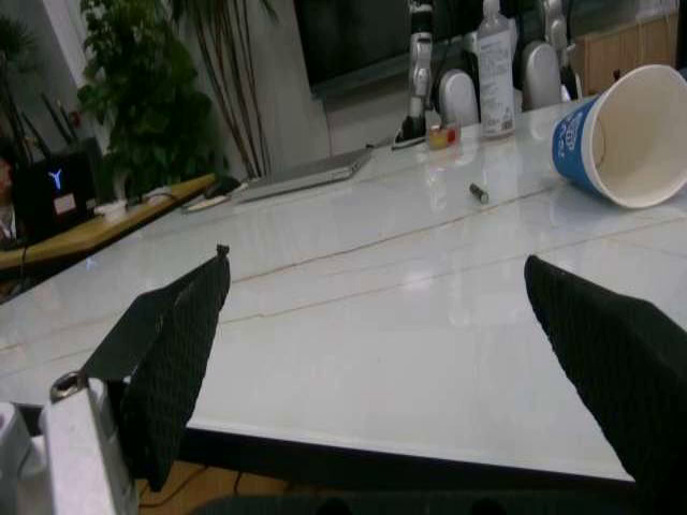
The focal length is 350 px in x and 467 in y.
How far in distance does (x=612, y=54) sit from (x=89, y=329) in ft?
7.345

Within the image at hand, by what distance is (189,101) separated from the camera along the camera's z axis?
2.652 metres

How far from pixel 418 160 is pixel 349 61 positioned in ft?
6.009

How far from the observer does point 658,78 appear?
286 mm

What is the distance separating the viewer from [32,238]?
5.000 feet

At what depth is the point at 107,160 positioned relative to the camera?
2.630 metres

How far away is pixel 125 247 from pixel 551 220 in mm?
854

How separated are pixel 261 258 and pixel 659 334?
0.443 metres

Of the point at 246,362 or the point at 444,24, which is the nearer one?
the point at 246,362

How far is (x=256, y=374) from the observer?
27.2 cm

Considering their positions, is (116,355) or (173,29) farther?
(173,29)

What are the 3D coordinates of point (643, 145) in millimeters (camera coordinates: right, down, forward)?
(274, -77, 310)

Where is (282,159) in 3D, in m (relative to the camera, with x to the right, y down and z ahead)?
(-0.474, -0.607, 2.809)

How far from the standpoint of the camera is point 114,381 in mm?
70

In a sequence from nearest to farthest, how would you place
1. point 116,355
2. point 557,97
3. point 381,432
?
point 116,355 < point 381,432 < point 557,97

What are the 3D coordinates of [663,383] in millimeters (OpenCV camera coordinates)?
(67, 19, 71)

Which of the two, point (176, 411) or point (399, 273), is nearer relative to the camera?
point (176, 411)

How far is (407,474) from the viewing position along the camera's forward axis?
0.611 feet

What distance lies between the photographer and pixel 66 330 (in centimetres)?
47.0

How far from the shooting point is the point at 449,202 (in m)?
0.451

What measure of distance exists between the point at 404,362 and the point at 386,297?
0.251 feet

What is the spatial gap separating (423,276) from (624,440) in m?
0.237

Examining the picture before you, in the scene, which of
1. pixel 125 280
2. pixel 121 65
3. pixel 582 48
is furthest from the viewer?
pixel 121 65
